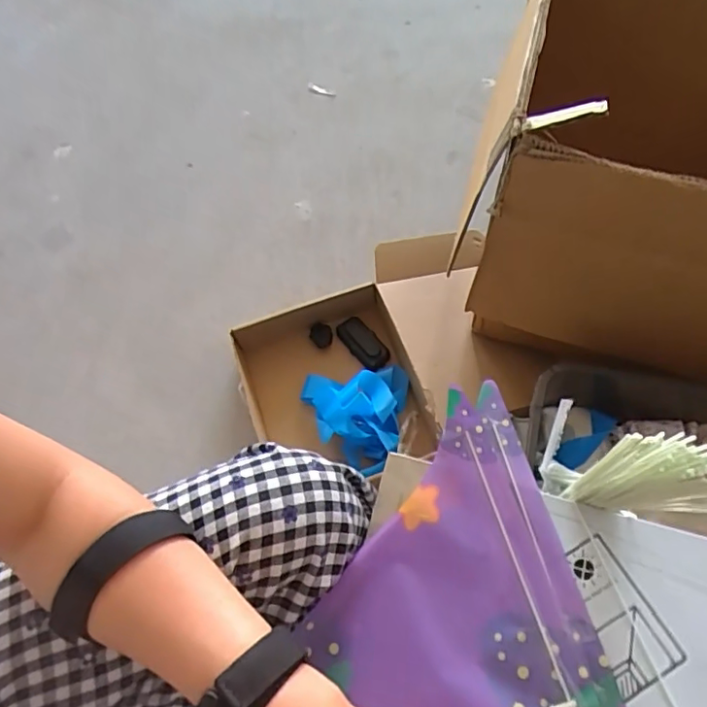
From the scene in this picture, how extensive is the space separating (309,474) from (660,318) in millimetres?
548

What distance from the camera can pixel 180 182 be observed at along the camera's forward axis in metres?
1.241

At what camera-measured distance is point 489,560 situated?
0.392 meters

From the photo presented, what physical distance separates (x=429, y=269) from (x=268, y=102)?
2.271 feet

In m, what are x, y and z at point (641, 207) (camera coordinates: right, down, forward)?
(0.313, -0.159, 0.585)

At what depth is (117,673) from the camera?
1.122 feet

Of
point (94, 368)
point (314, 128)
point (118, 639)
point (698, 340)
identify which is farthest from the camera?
point (314, 128)

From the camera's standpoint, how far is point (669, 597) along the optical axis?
1.229ft

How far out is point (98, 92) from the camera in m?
1.425

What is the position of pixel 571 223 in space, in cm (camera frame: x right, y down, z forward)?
(25.6, -15.2, 63.3)

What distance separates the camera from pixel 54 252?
1148mm

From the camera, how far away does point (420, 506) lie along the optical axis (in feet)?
1.347

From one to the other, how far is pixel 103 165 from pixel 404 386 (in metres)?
0.934

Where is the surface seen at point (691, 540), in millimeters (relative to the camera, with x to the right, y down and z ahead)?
(242, 133, 389)

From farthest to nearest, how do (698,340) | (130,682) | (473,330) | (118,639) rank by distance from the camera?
(473,330) > (698,340) > (130,682) > (118,639)

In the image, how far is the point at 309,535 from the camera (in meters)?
0.362

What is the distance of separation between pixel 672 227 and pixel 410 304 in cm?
43.6

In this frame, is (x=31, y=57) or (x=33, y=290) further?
(x=31, y=57)

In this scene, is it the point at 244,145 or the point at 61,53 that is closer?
the point at 244,145

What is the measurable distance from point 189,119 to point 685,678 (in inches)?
56.91

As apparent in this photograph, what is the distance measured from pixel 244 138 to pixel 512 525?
1151 mm

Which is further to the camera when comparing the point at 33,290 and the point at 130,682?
the point at 33,290

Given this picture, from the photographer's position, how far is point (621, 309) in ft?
2.336
